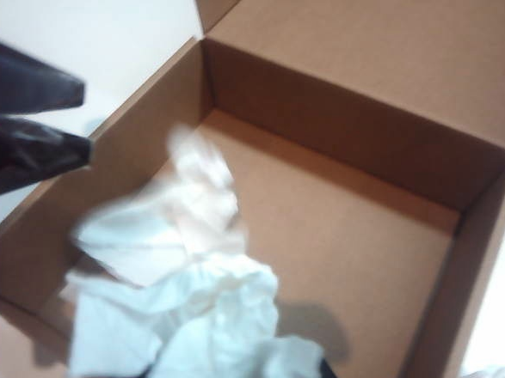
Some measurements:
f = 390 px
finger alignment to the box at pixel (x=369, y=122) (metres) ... 0.06 to the right and 0.00 up
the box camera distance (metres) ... 0.23
